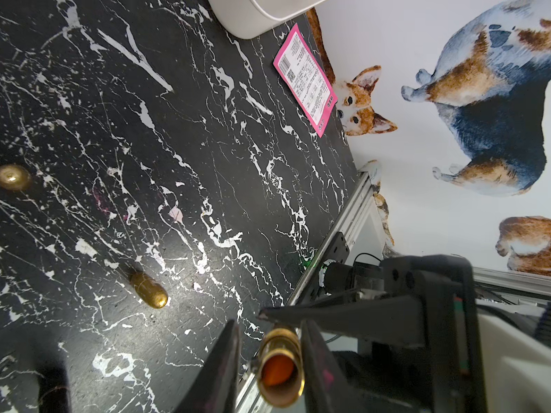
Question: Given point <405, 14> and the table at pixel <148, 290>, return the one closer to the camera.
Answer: table at pixel <148, 290>

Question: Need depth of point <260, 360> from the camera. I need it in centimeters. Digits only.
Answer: 9.7

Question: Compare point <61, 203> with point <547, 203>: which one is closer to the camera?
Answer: point <61, 203>

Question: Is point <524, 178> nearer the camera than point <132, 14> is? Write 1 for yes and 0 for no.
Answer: 0

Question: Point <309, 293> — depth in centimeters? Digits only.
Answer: 46.3

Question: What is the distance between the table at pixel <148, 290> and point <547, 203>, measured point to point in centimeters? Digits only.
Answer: 69.2

